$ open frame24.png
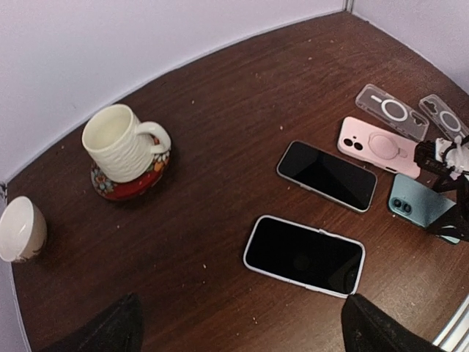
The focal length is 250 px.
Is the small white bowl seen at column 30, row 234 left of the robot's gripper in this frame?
yes

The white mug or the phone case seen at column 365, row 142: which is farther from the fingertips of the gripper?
the phone case

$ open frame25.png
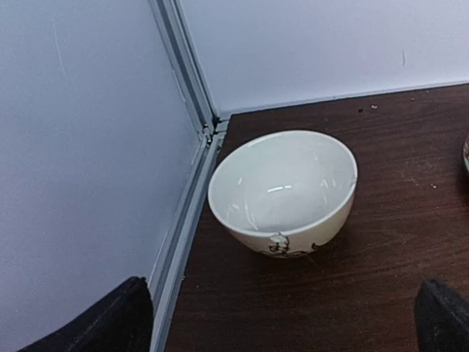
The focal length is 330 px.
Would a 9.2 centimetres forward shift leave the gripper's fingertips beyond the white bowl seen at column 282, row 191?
no

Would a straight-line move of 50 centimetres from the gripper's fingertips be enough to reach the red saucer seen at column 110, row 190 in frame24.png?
yes

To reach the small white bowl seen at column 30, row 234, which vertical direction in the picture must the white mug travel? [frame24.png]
down

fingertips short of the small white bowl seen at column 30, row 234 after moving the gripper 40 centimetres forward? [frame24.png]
no

